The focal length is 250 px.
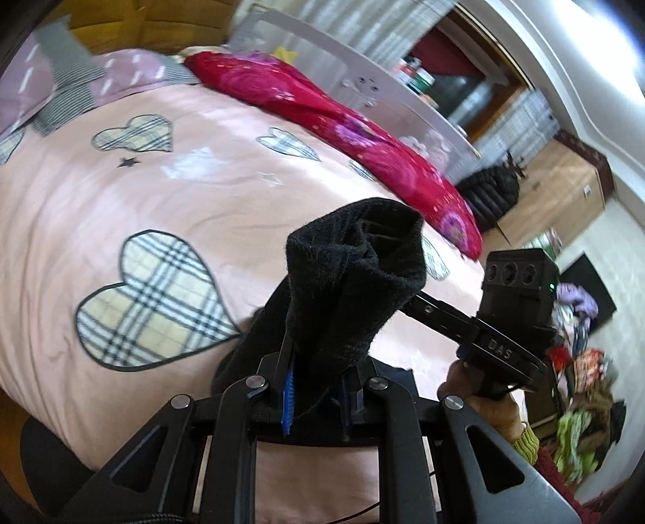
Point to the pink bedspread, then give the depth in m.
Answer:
(121, 194), 0.282 m

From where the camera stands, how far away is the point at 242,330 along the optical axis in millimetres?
288

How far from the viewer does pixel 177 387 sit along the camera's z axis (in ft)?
0.664

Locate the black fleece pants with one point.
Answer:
(355, 282)

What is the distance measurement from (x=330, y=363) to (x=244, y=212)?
14.91 inches

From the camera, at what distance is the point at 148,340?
0.212 m

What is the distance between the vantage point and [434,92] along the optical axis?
2.375 metres

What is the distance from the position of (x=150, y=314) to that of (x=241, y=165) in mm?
383

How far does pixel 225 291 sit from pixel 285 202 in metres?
0.259

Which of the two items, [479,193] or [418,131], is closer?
[418,131]

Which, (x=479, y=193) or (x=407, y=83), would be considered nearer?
(x=407, y=83)

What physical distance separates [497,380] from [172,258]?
374 millimetres

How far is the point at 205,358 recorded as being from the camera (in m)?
0.239

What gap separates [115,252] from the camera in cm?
23.8

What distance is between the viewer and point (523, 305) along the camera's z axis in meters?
0.138

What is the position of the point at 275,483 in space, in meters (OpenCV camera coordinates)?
(-0.045, 0.228, 0.193)

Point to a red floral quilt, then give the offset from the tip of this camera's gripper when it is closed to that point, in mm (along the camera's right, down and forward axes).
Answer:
(343, 133), offset (100, -550, 701)

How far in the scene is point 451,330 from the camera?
0.130 m

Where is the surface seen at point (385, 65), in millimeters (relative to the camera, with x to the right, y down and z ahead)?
(600, -1801, 1568)

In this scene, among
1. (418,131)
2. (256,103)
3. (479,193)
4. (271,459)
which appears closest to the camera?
(271,459)
